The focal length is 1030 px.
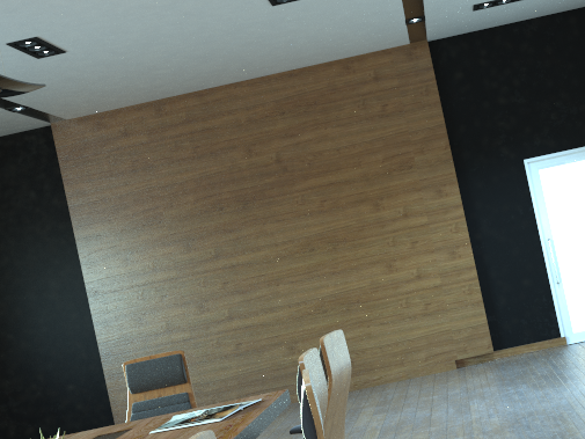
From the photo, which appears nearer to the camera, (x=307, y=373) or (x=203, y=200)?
(x=307, y=373)

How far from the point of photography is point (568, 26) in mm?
11443

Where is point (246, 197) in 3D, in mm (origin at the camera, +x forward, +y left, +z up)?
(11845, 519, 248)

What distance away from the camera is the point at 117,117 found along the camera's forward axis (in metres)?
12.1

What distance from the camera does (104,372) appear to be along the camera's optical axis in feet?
39.5

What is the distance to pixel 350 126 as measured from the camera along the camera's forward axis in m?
11.7

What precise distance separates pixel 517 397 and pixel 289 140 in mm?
4474

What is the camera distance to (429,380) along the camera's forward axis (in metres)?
11.0

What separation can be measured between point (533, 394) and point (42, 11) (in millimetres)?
4961

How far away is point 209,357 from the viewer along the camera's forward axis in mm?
11866

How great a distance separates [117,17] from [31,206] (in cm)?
448

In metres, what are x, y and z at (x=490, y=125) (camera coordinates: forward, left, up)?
(11.55, -2.25, 1.07)

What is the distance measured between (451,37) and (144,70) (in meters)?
3.53

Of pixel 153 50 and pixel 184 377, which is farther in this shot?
pixel 153 50

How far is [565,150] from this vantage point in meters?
11.4

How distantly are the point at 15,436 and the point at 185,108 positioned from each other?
4.30 m

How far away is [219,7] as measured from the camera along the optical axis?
866 cm

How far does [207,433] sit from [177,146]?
985cm

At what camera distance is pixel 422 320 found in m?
11.5

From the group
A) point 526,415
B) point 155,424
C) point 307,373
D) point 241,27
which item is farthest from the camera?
point 241,27

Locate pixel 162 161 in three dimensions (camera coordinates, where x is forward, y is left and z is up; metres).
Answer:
(12.00, 1.47, 0.66)

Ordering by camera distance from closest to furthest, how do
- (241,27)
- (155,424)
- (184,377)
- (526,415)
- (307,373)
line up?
(307,373)
(155,424)
(184,377)
(526,415)
(241,27)

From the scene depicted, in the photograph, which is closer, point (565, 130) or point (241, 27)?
point (241, 27)
